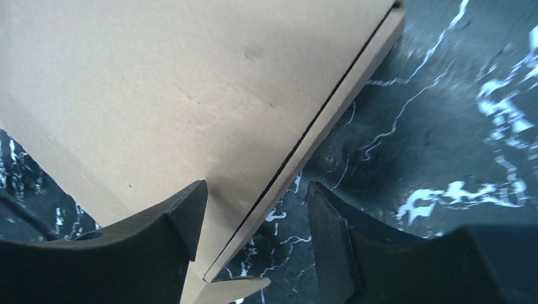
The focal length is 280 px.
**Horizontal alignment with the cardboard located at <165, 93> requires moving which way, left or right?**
left

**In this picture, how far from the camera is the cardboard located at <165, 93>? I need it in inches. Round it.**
6

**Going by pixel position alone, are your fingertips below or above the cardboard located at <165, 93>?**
below

